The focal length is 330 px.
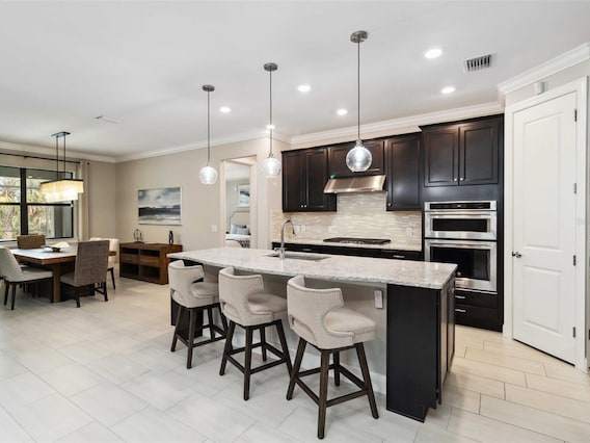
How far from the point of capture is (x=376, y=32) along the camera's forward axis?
2483mm

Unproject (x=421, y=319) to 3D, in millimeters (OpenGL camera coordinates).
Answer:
(797, -623, -2114)

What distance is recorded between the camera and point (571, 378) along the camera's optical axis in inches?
109

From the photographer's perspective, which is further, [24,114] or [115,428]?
[24,114]

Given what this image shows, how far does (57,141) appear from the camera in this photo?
596cm

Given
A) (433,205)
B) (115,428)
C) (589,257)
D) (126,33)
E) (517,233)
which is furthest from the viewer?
(433,205)

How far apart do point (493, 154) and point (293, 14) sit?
2796 mm

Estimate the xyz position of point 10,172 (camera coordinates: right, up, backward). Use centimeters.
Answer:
(-552, 96, -613)

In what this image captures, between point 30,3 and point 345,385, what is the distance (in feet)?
11.3

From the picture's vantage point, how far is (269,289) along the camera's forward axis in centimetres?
309

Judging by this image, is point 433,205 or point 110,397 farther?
point 433,205

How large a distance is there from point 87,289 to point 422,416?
524cm

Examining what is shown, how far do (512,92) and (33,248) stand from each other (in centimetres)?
763

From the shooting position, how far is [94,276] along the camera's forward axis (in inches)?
189

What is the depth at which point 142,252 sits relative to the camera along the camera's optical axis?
21.3 ft

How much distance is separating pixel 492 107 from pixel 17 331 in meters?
6.26

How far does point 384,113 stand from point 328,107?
84 centimetres

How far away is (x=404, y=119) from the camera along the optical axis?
15.5 feet

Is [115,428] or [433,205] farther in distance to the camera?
[433,205]

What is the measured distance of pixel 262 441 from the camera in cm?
192

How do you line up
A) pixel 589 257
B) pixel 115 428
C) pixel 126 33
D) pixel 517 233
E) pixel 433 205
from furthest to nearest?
pixel 433 205 > pixel 517 233 > pixel 589 257 > pixel 126 33 > pixel 115 428

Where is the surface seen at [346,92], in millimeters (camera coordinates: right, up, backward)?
(567, 1441, -3676)

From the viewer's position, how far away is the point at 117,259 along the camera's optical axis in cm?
716
